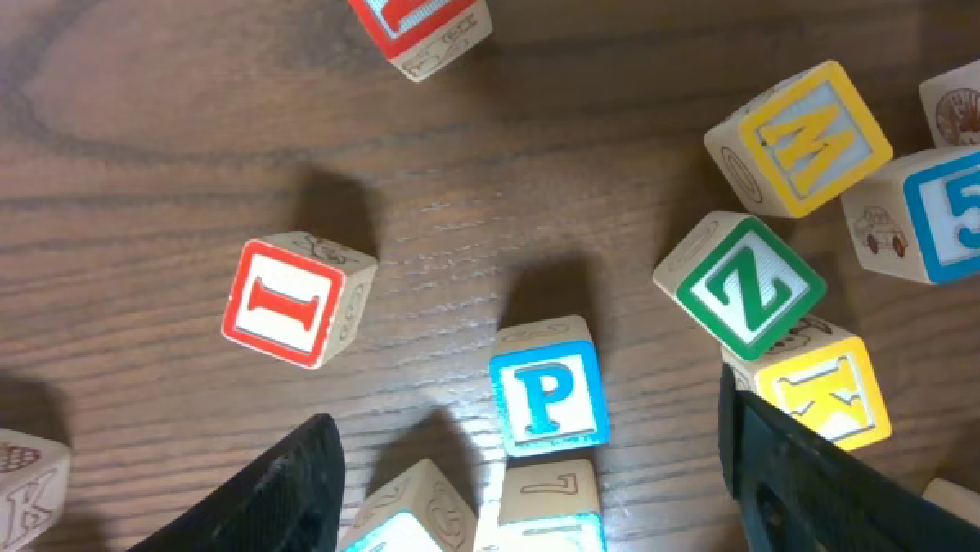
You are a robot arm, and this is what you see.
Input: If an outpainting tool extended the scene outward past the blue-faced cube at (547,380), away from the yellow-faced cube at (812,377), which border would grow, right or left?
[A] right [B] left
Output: B
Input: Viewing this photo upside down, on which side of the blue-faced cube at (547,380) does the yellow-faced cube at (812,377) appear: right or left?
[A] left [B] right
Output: A
